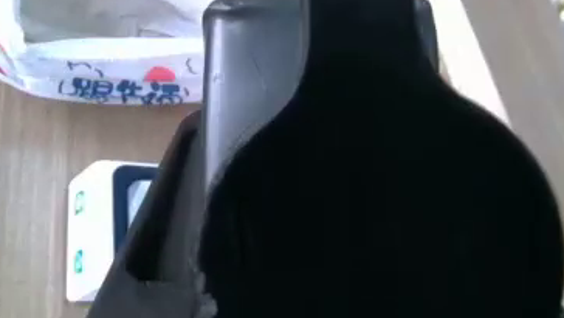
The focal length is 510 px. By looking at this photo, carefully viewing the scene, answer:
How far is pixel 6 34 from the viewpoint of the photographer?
0.347 m

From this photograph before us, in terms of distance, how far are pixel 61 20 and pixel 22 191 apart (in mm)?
169

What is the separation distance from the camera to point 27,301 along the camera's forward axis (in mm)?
342

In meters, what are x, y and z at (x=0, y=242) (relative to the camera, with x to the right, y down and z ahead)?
(-0.200, 0.059, 0.346)

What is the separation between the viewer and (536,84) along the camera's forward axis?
356 millimetres

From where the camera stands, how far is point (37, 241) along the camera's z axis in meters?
0.362

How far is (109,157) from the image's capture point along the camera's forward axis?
42.8 centimetres

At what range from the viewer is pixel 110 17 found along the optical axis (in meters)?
0.481

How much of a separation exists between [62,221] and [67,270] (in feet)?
0.126

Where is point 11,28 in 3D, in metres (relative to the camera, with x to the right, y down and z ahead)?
(-0.192, -0.092, 0.344)

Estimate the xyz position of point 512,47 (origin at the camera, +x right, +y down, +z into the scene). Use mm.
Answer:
(156, -76, 355)

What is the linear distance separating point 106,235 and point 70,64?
0.444 feet

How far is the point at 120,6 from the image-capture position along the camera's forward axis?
489mm

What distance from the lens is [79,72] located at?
0.387 metres

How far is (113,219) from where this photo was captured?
343 millimetres
